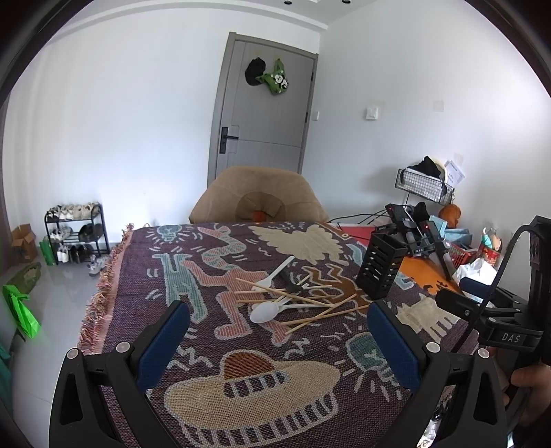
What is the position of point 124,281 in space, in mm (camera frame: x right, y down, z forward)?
(-300, 82, 331)

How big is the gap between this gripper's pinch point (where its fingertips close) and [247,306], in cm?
23.5

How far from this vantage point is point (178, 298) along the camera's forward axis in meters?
0.331

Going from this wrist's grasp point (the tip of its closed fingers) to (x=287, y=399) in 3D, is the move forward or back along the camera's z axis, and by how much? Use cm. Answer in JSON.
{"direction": "forward", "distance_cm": 7.0}

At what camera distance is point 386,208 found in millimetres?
706

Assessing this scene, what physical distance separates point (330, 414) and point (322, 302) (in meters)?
0.220

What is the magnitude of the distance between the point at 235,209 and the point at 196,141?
1.060 metres

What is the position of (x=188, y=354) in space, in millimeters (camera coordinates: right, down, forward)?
(-119, 154, 239)

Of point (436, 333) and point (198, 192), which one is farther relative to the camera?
point (198, 192)

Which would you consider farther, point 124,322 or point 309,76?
point 309,76

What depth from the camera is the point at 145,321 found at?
26.8 cm

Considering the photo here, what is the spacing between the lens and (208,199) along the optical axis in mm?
821

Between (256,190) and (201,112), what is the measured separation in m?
1.107

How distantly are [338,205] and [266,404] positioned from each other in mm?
1446

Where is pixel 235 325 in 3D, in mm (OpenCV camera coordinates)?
(-65, 132, 303)

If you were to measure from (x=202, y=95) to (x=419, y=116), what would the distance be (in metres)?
1.549

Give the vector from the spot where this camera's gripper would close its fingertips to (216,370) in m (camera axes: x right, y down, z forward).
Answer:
(-0.076, 0.131, 0.094)

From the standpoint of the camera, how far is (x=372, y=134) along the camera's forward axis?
1113mm

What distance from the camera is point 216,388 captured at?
0.203 meters

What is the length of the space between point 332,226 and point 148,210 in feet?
5.233

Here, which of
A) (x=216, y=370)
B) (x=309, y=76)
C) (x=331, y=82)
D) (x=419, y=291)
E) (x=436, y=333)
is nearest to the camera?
(x=216, y=370)

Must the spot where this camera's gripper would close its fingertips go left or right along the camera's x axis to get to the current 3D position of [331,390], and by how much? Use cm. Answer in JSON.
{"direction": "right", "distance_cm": 7.1}

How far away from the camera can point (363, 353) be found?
27.4 cm

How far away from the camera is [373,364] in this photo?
25.4cm

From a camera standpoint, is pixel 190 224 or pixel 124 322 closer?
pixel 124 322

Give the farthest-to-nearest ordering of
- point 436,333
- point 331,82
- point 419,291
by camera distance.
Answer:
point 331,82, point 419,291, point 436,333

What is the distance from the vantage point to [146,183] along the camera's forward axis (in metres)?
1.499
